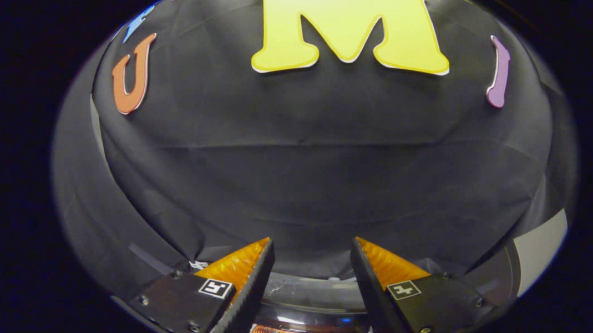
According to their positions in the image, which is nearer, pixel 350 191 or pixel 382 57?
pixel 382 57

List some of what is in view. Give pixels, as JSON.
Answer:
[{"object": "washing machine", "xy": [312, 303]}]

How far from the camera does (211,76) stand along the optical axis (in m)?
0.287

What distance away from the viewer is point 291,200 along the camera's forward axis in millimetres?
426

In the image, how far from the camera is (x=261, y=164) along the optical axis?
39.1 centimetres

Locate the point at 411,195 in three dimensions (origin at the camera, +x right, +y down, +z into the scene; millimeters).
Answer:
(275, 80, 360)

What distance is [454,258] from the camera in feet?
0.907

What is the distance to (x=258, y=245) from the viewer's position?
139mm

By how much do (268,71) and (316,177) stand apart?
26.3 centimetres

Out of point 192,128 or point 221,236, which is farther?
point 221,236

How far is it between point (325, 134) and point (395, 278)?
0.965 ft

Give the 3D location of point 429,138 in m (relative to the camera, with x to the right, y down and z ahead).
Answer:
(0.268, -0.069, 0.286)

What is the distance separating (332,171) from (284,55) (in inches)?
10.90

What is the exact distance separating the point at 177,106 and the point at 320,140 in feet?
1.169

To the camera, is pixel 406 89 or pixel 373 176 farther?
pixel 373 176

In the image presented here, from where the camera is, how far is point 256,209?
1.519ft

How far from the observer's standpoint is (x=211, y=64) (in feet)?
0.884

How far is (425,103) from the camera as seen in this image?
9.82 inches
